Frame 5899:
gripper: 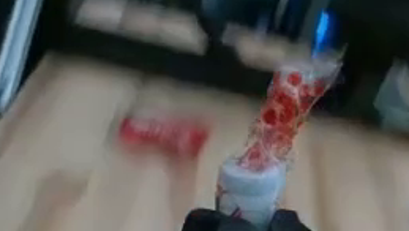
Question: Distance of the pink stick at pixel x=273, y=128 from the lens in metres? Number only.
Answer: 0.106

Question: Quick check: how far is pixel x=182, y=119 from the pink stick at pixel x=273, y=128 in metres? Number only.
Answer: 0.434

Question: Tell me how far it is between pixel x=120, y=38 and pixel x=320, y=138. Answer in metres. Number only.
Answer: 0.260

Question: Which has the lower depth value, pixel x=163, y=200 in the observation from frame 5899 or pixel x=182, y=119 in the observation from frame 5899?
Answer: pixel x=163, y=200 in the observation from frame 5899

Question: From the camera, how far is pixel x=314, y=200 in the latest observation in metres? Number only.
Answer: 0.476

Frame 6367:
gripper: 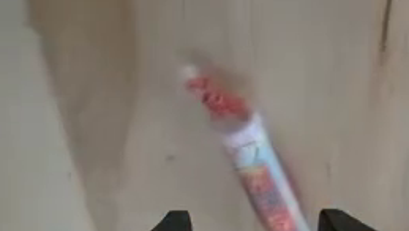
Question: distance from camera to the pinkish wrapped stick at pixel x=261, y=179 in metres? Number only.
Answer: 0.144

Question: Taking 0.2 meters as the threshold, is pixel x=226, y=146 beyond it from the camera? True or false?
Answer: False.

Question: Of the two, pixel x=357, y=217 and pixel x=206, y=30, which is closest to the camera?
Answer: pixel x=206, y=30

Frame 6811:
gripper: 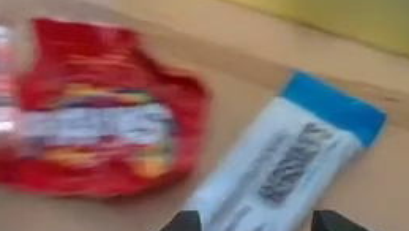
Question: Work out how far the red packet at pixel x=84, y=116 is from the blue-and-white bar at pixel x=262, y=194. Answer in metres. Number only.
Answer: 0.070

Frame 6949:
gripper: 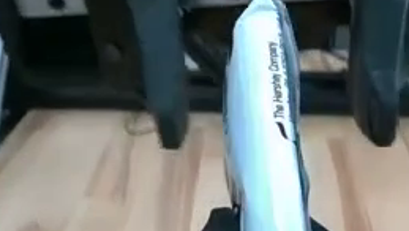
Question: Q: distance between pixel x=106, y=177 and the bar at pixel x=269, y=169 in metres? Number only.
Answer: 0.358

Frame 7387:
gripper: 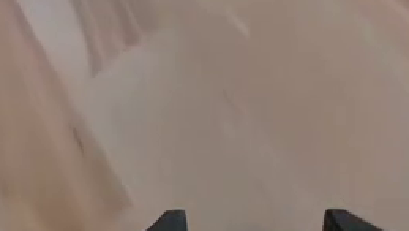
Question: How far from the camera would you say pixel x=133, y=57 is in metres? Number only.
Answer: 0.177

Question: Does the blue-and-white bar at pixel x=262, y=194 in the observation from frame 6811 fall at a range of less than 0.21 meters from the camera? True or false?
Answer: True.

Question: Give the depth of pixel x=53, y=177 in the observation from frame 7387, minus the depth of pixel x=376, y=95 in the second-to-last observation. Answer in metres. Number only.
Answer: 0.057

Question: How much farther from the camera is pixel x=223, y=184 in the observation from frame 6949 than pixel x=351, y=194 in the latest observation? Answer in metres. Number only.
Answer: 0.283

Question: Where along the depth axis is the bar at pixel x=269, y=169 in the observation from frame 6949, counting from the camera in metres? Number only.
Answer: 0.082

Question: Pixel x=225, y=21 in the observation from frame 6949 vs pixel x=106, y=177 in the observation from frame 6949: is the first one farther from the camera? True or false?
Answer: False.

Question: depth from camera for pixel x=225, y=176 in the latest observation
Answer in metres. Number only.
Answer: 0.148

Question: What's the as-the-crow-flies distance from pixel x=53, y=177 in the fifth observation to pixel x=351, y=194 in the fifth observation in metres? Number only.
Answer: 0.096

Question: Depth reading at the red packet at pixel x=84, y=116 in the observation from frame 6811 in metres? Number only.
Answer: 0.177

